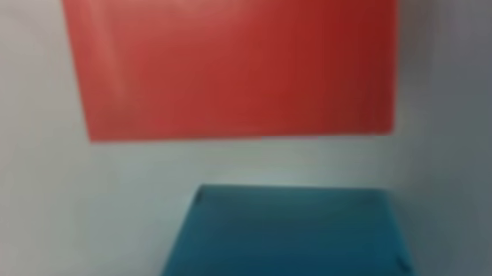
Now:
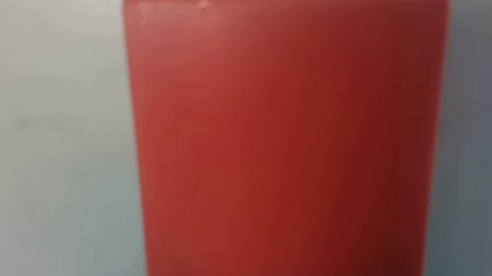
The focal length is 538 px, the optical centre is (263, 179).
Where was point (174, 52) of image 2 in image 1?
out of view
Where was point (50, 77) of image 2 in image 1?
out of view
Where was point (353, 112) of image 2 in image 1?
out of view
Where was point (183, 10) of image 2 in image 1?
out of view
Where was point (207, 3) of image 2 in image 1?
out of view
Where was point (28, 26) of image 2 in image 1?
out of view
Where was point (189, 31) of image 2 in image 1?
out of view
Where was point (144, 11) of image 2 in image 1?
out of view
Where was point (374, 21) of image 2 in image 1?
out of view
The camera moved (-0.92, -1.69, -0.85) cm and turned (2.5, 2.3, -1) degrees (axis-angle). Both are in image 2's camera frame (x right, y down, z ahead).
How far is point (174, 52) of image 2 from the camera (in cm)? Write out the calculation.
Same point in image 1: out of view, so can't triangulate
Estimated depth ≈ 7.2 cm
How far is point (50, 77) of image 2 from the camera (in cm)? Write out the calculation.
Same point in image 1: out of view, so can't triangulate
Estimated depth ≈ 10.4 cm
